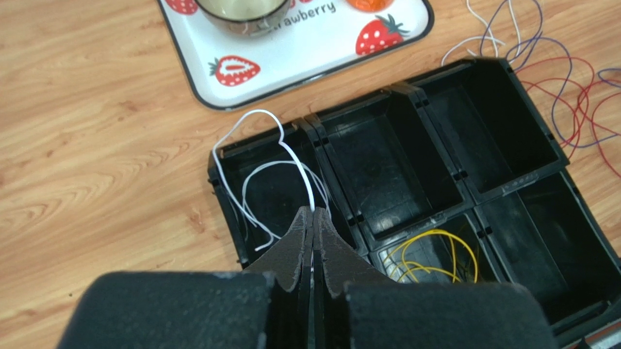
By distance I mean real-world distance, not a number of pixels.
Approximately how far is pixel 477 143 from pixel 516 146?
4.8cm

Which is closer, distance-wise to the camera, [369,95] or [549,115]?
[369,95]

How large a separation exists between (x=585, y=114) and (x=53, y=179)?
28.34 inches

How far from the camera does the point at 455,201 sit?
0.336 meters

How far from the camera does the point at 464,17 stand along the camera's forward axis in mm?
467

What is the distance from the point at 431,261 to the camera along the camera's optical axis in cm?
38.9

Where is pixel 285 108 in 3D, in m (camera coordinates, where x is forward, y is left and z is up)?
(0.425, 0.039, 0.092)

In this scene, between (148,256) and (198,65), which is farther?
(198,65)

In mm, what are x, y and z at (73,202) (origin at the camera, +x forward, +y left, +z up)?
(387, 300, -32)

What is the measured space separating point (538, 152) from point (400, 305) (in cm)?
41.3

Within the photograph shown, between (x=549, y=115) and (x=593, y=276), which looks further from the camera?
(x=549, y=115)

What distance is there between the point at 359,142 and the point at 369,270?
34.8cm

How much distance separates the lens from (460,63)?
1.356ft

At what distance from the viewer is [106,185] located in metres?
0.393

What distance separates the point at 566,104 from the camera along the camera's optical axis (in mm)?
445

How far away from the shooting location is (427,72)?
41.2cm

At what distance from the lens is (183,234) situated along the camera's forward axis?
0.385 metres

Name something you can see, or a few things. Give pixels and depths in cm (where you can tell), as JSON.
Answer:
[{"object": "white cable", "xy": [251, 174]}, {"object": "strawberry tray", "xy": [292, 61], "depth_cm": 43.6}, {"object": "black organizer", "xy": [408, 98], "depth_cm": 35.3}]
